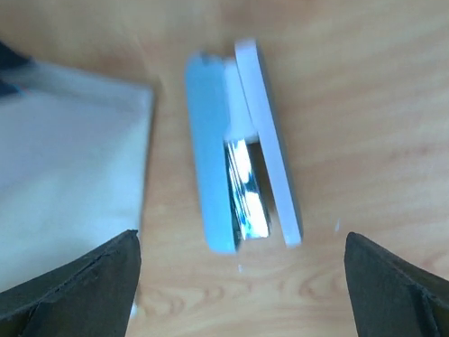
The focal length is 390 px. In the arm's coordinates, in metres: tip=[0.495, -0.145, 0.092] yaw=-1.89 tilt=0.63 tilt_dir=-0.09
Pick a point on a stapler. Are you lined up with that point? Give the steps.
Stapler: pixel (242, 152)
Where the gripper would land, going straight down: (259, 197)
Offset right in the picture ~ -0.009 m
Offset up in the picture ~ 0.023 m
Picture right, in the arm's axes = (cos(yaw), sin(yaw)) = (cos(-1.89), sin(-1.89)) = (-0.314, -0.949)
Picture up, in the arm's axes = (-sin(yaw), cos(yaw)) = (0.949, -0.314)
Move = offset right * picture right + offset up * picture up = -0.009 * (-0.314, -0.949) + 0.023 * (0.949, -0.314) = (0.025, 0.001) m
Goal = tip + move = (0.495, -0.145) + (0.025, 0.001) = (0.520, -0.144) m
Length of the move = sqrt(0.025**2 + 0.001**2) = 0.025 m
Lined up (within 0.02 m)? 0.025 >= 0.02, so no
